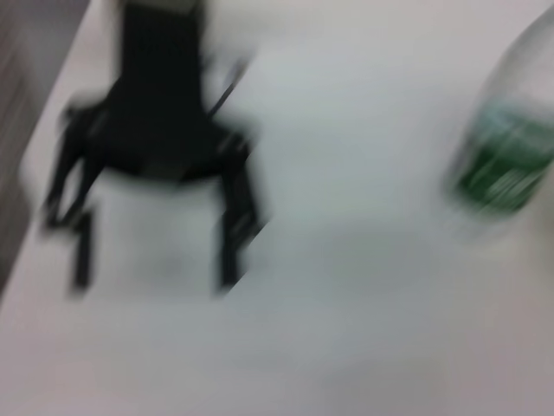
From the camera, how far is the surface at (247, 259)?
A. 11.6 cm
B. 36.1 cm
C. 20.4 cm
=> B
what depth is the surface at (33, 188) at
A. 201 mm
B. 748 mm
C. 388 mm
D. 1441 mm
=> C
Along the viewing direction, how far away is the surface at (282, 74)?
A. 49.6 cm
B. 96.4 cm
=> A
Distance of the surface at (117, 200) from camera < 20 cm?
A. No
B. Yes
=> A
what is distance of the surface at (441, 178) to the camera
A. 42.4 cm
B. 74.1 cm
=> A
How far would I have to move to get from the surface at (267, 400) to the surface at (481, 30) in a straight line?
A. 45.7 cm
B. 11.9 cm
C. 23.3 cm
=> A
